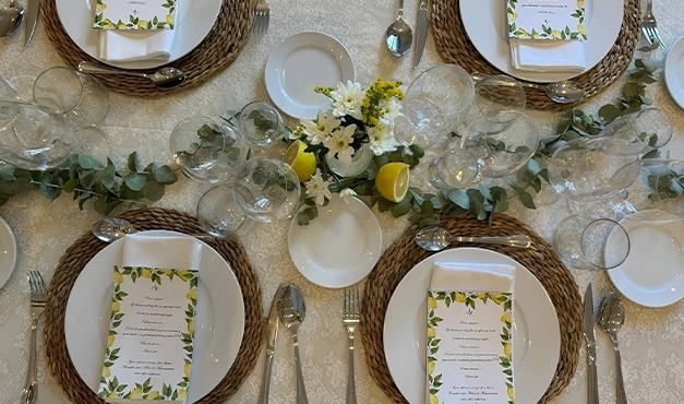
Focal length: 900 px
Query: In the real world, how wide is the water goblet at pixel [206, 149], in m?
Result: Maybe 0.10 metres.
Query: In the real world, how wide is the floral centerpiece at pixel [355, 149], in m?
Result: Maybe 0.19 metres.
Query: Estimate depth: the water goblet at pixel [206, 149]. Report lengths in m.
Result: It's about 1.42 metres away.
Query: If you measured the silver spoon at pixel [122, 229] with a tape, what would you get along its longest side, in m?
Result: around 0.19 metres
